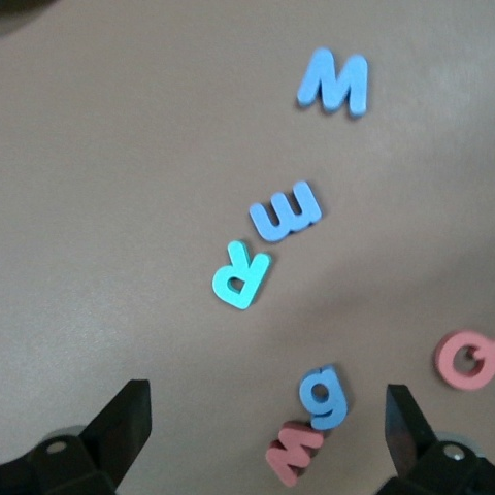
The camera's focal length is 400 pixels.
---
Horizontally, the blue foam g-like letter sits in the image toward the right.
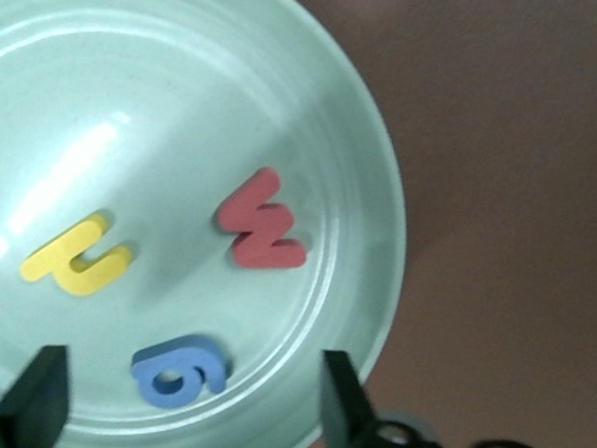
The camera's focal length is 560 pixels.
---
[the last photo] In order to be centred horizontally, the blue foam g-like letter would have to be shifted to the right.
